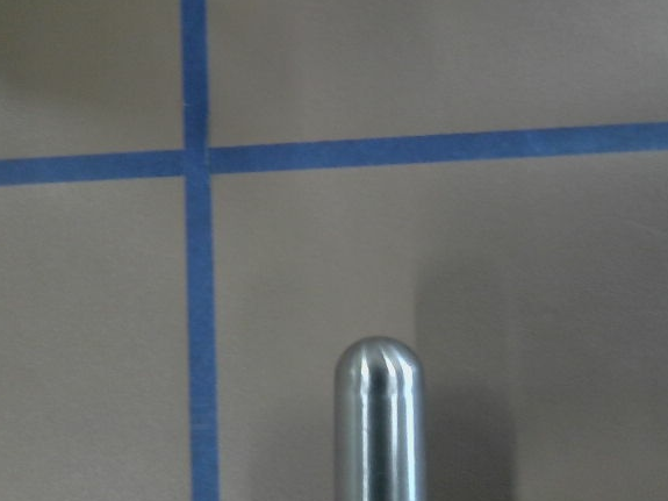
- The surface at [382, 245] is how far from the camera? (Unit: centimetres) Just the number.
= 18.7
- distance camera the surface at [6, 157]
(Unit: centimetres) Just the number.
= 20.2
- How far back from the lens is the surface at [423, 35]? (Unit: centimetres) Just the number.
= 19.2
- Tell me how far into the scene the surface at [273, 363] sits, measured from the camera. (Unit: centimetres) Just the number.
= 18.7
- Distance between the surface at [382, 245] and the surface at [43, 230] please
(Unit: centimetres) Just the number.
= 12.4
- Depth estimate for the surface at [414, 83], please. (Unit: centimetres) Just the number.
= 19.0
- The surface at [43, 230]: less than 9 cm from camera?
= Nope.
- Distance between the surface at [423, 35] and the surface at [273, 363] please
(Unit: centimetres) Just the number.
= 12.7
